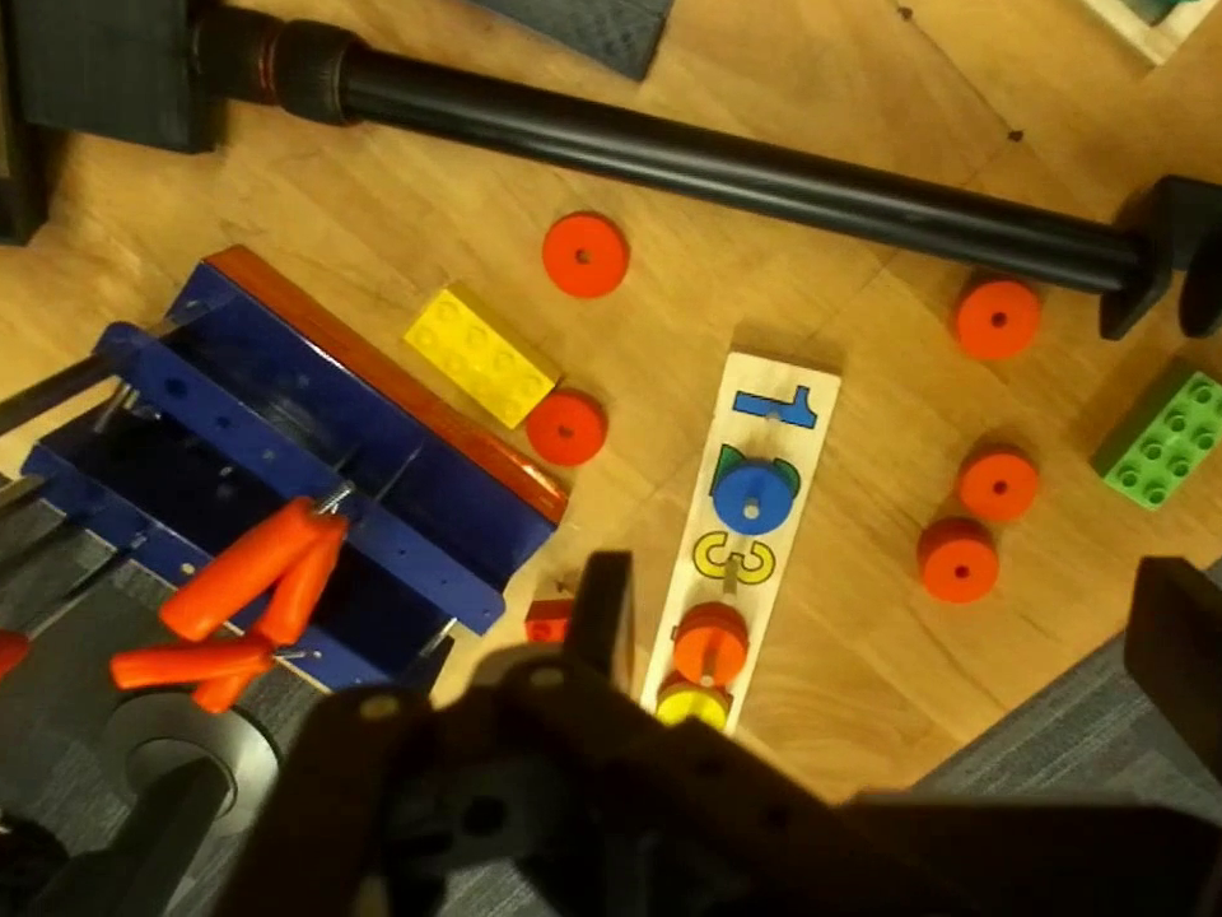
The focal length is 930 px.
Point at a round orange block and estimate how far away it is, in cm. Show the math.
Location: (957, 555)
Opposite edges: (952, 517), (964, 603)
Apparent size = √((964 − 952)² + (603 − 517)²) = 87 px
True size ≈ 4.2 cm
Depth = focal length × true size ÷ apparent size = 930 × 4.2 ÷ 87 = 44.9 cm
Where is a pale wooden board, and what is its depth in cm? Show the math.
Location: (772, 441)
Opposite edges: (685, 527), (789, 555)
Apparent size = √((789 − 685)² + (555 − 527)²) = 108 px
True size ≈ 5.3 cm
Depth = focal length × true size ÷ apparent size = 930 × 5.3 ÷ 108 = 45.6 cm
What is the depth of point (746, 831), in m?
0.083
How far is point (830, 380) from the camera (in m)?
0.426
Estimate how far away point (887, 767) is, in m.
0.529
